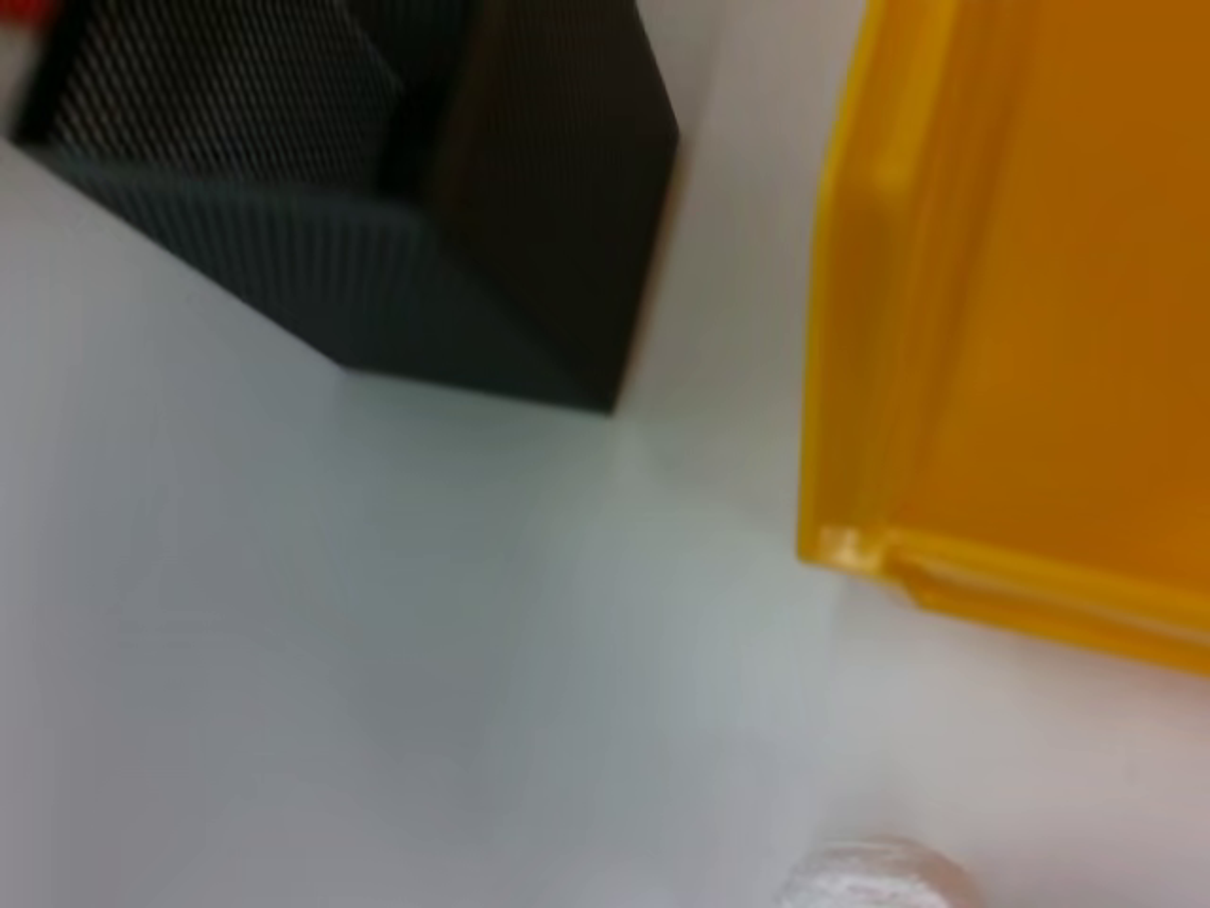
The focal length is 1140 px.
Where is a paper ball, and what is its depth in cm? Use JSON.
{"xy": [874, 880], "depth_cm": 22.8}
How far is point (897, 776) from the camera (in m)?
0.231
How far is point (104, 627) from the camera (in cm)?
27.9
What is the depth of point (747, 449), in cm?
25.2
